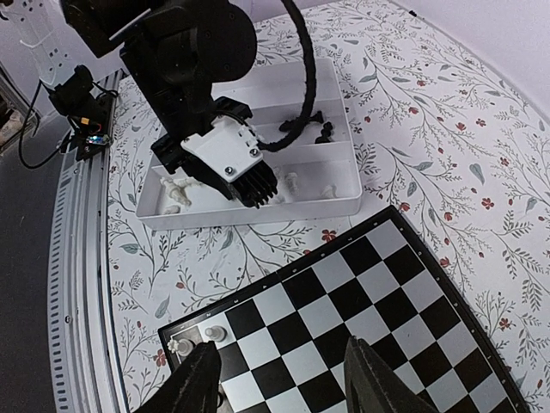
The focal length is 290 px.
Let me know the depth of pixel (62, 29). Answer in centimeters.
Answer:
Maybe 48.2 centimeters.
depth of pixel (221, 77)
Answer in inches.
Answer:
Estimated at 7.0 inches.
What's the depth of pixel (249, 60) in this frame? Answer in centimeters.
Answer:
It's about 19.3 centimeters away.
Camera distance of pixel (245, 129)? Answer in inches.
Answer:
The depth is 9.6 inches.
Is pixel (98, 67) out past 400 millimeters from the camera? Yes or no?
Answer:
Yes
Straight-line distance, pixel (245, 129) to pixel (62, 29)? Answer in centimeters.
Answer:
64.3 centimeters or so.
